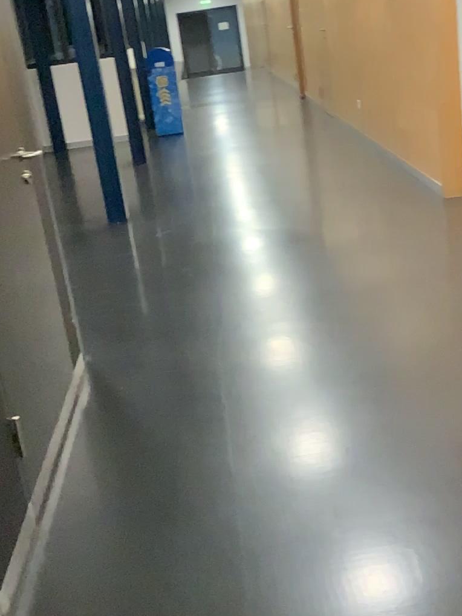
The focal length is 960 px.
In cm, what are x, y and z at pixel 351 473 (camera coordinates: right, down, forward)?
(38, 52, 299)

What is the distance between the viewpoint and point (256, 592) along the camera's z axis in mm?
2457

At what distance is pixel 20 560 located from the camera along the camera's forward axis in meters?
2.74

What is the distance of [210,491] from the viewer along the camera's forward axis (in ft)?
9.86

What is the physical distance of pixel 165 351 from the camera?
14.1 ft

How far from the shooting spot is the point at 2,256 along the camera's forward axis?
320cm

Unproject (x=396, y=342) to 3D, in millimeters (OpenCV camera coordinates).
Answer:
(692, 144, 4008)

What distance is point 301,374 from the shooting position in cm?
383

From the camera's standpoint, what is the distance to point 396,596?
2.34 metres

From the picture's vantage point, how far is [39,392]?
3739 mm

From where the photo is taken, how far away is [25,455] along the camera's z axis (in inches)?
131

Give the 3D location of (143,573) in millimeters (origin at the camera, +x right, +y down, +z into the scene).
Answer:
(-240, 726, 2616)
